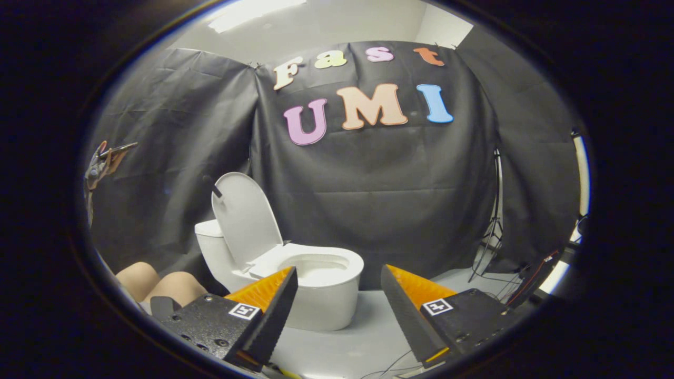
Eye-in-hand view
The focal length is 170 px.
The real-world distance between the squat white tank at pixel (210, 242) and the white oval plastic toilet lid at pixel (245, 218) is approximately 8.2 in.
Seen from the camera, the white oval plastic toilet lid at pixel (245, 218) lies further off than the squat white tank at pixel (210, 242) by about 5.7 in.
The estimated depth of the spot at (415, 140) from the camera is 29.7 in.
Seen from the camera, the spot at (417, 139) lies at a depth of 29.6 in.
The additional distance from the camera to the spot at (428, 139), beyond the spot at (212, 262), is 8.9 in.
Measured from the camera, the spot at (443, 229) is 30.4 in away.
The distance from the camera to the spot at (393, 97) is 29.0 in.
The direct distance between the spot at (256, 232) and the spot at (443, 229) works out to 37.1 in.
